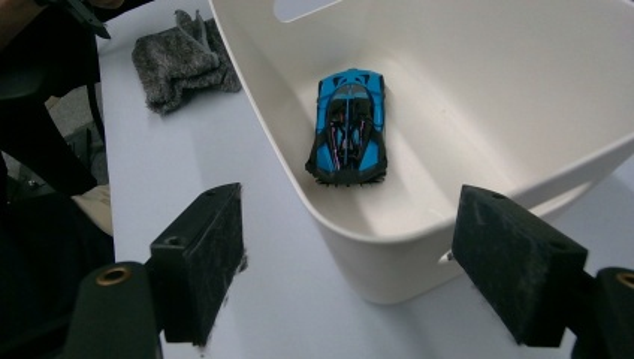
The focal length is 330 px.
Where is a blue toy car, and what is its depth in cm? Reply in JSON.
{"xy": [349, 124], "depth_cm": 29.1}
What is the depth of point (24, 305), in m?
0.318
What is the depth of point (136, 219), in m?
0.321
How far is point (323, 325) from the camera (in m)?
0.240
